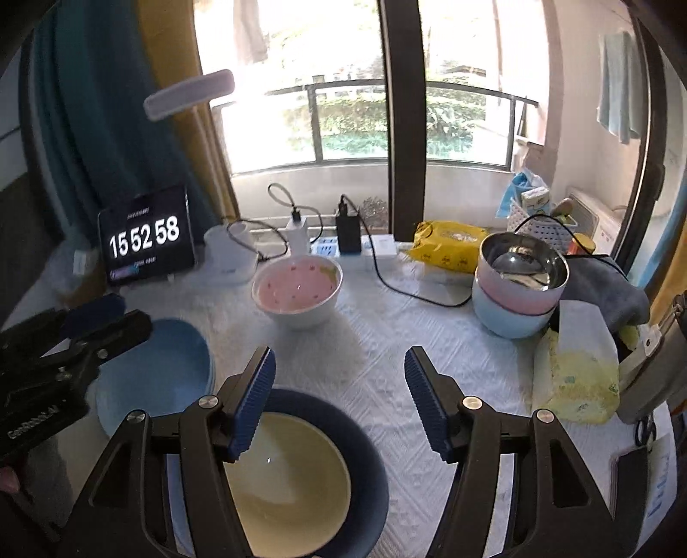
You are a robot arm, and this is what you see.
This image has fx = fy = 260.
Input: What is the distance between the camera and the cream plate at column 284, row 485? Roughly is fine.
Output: 19 cm
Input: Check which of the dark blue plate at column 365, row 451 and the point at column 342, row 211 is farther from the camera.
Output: The point at column 342, row 211
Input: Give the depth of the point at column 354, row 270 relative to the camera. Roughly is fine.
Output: 43 cm
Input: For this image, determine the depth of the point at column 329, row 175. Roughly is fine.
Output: 179 cm
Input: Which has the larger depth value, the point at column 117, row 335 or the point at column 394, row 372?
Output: The point at column 394, row 372
